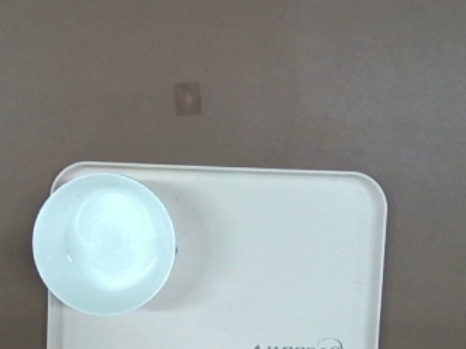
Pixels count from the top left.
Could you tell me whether the white bowl at <104, 245> would fit into a gap 30 centimeters wide? (yes/no)
Answer:
Yes
What's the z-distance of the tray at <265, 311> from the camera (cm)? No need to be exact.
Answer:
Around 52 centimeters
what's the real distance the white bowl at <104, 245> to the tray at <265, 311>
(Unit: cm) No need to be exact.
Answer:
Around 16 centimeters
